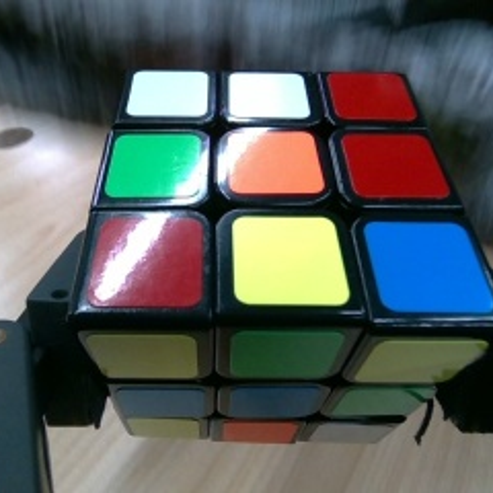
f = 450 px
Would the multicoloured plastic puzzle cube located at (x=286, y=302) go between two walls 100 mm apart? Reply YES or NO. YES
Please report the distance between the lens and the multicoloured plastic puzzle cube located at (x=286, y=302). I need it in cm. 6.3 cm
